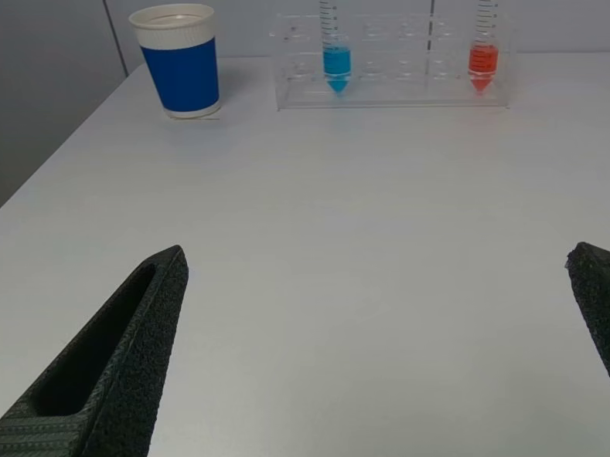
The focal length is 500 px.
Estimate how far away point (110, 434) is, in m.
0.08
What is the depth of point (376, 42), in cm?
54.7
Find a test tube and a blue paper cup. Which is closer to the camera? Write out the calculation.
Test tube: at (337, 56), depth ≈ 49.8 cm
Blue paper cup: at (175, 25), depth ≈ 44.6 cm
Compare the depths: 44.6 < 49.8
Closer to the camera: blue paper cup
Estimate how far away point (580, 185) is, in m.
0.40
